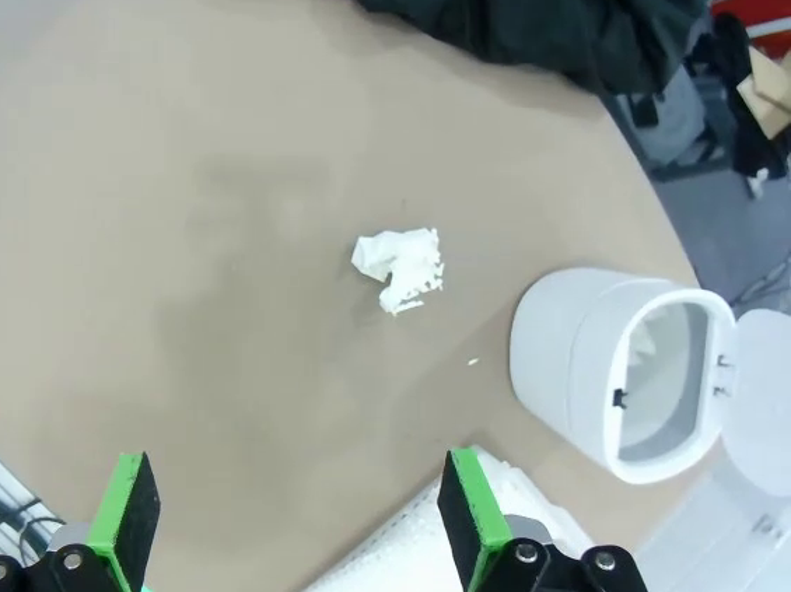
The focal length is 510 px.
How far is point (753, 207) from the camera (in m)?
1.442
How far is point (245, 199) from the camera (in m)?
0.350
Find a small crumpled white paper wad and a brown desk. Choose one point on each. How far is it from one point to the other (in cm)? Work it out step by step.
Small crumpled white paper wad: at (398, 269), depth ≈ 36.9 cm
Brown desk: at (107, 206), depth ≈ 33.5 cm
Offset across the image ≈ 21.7 cm
Depth offset = 36.9 − 33.5 = 3.4 cm
Total distance = √(offset across the image² + depth offset²) = √(21.7² + 3.4²) = 22.0 cm
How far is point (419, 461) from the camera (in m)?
0.419
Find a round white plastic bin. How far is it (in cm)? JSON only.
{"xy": [580, 367], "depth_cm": 30.7}
